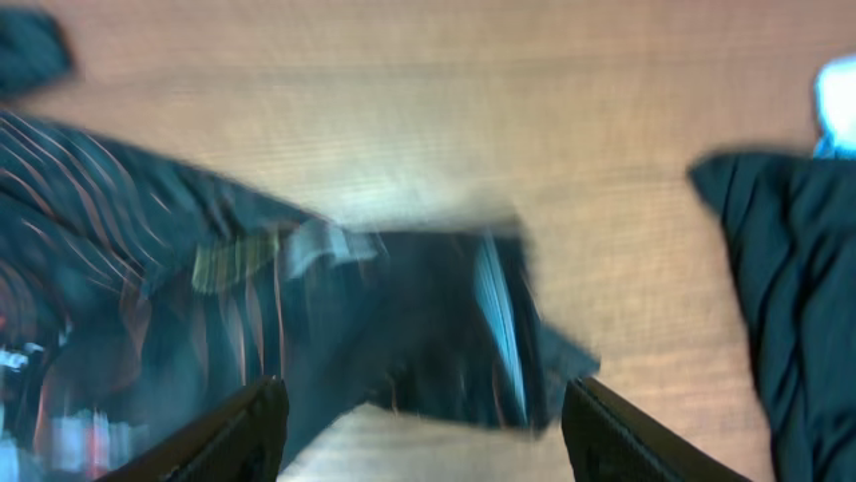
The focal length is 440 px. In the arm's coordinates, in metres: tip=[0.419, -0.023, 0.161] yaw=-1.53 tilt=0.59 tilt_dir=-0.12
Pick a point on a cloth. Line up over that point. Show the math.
Cloth: pixel (780, 198)
Where the gripper would land: (395, 340)
Offset right in the image ≈ 0.242 m
Offset up in the image ≈ 0.087 m
Image right, in the arm's axes = (cos(yaw), sin(yaw)) = (cos(-1.53), sin(-1.53)) = (0.041, -0.999)
Image up, in the arm's axes = (-sin(yaw), cos(yaw)) = (0.999, 0.041)
Move = offset right · image right + offset up · image up = 0.242 · (0.041, -0.999) + 0.087 · (0.999, 0.041) = (0.097, -0.238) m
New position = tip + move = (0.419, -0.023) + (0.097, -0.238) = (0.516, -0.261) m
Length of the move = √(0.097² + (-0.238)²) = 0.257 m
Lined up already (within 0.02 m)? 0.257 ≥ 0.02, so no
